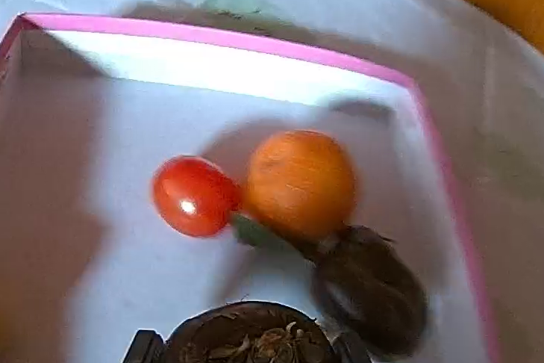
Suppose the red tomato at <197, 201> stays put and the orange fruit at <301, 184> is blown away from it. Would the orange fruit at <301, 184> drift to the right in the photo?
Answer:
yes
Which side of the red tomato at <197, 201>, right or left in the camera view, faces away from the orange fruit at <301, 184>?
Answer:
left
